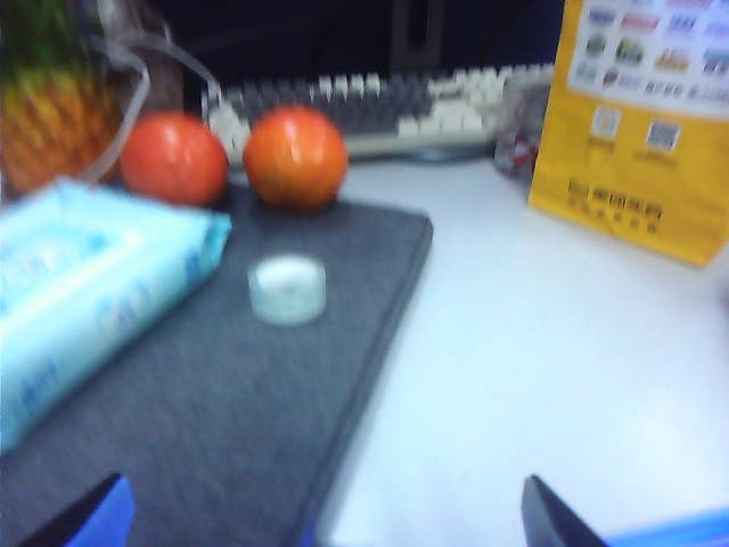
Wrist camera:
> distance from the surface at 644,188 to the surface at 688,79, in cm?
Approximately 8.4 cm
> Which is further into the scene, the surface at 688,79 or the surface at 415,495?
The surface at 688,79
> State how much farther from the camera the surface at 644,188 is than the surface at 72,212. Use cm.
Approximately 7.2 cm
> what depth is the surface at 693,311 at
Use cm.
Approximately 35.6 cm
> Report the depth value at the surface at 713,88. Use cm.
Approximately 33.6 cm
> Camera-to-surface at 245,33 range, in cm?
Approximately 59.2 cm
